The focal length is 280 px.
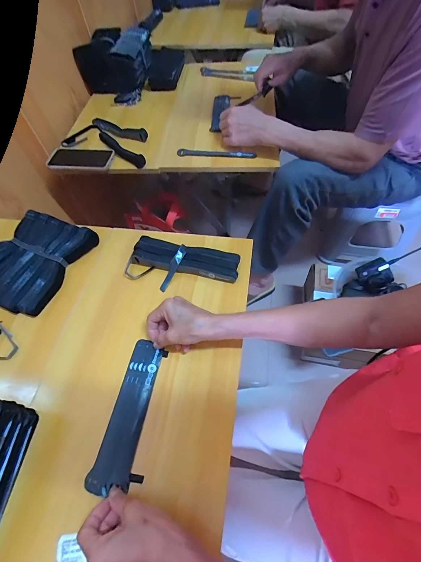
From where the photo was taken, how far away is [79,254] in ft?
1.783

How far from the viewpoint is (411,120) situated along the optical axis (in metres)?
0.574

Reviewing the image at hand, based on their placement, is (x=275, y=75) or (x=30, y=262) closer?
(x=30, y=262)

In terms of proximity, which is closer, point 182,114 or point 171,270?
point 171,270

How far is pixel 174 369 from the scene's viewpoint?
1.392 feet

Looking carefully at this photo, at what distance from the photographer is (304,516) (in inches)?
15.33

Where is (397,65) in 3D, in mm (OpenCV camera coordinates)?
(348, -401, 513)

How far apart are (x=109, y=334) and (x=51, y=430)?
0.494 feet

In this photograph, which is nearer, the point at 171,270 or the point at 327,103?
the point at 171,270

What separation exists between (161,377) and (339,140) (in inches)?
23.59

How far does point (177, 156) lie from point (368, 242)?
2.397 feet

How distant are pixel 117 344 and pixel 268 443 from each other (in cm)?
28.9

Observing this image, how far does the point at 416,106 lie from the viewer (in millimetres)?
540

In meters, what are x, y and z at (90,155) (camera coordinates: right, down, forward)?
(-0.318, -0.332, 0.731)

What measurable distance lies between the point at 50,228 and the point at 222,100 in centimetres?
65.2

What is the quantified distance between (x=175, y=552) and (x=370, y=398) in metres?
0.247

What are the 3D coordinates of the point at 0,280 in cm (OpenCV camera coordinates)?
(-38.1, -0.1, 50.2)

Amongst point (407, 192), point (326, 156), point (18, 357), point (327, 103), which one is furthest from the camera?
point (327, 103)

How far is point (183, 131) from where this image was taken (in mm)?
737

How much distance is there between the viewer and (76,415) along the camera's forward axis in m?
0.399

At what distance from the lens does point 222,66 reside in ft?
3.165

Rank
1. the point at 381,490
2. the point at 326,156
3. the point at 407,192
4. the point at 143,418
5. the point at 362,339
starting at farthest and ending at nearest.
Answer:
the point at 407,192 > the point at 326,156 > the point at 143,418 > the point at 362,339 > the point at 381,490

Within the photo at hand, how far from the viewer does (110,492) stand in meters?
0.338
